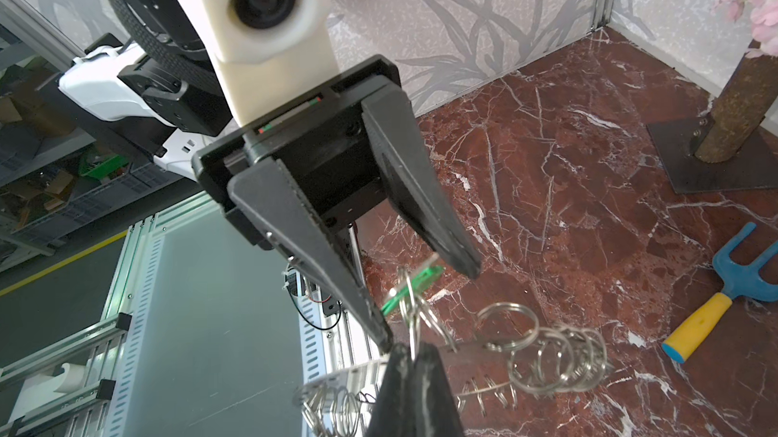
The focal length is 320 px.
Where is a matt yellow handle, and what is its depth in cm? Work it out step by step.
Position in the image: (691, 332)
Edge pixels: (670, 356), (725, 295)
Apparent size = √((725 − 670)² + (356 − 295)²) = 82 px
True size ≈ 10.6 cm
Distance = focal length × true size / apparent size = 320 × 10.6 / 82 = 41.4 cm
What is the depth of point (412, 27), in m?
0.703
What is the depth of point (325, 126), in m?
0.146
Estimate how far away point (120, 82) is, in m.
0.270
